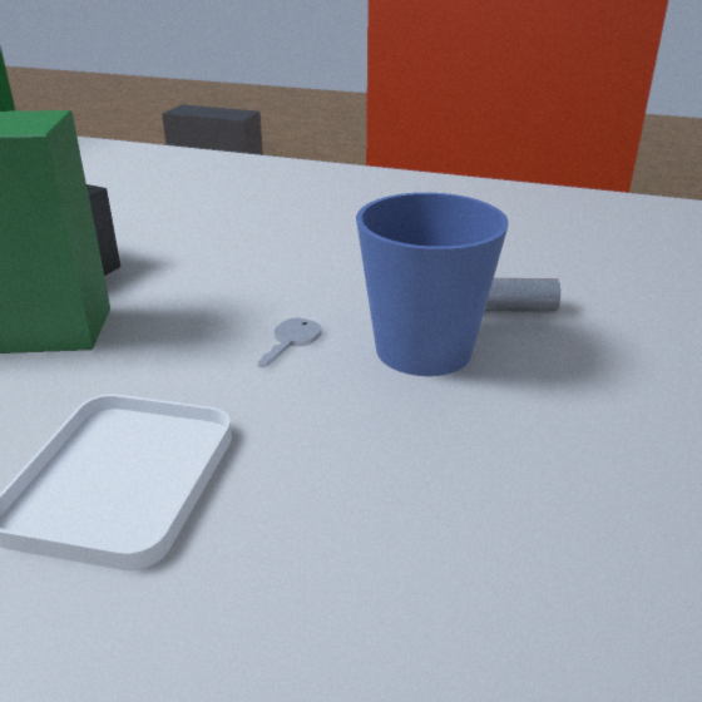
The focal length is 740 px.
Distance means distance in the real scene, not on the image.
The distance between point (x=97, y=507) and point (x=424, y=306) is 0.181 metres.
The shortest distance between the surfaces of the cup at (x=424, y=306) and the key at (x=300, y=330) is 0.034 metres.
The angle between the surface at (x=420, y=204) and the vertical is 9 degrees.
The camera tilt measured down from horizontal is 32 degrees.
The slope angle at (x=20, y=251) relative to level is 90 degrees.
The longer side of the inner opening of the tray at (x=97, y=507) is 0.094 metres.
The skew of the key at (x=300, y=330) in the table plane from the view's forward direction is 27 degrees.
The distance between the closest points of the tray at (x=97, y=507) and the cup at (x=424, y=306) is 0.097 metres.
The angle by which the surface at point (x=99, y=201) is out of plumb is 0 degrees.
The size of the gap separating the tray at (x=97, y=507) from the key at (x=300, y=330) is 0.053 metres.
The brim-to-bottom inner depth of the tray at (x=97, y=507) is 0.008 metres.
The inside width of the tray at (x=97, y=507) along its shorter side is 0.075 metres.
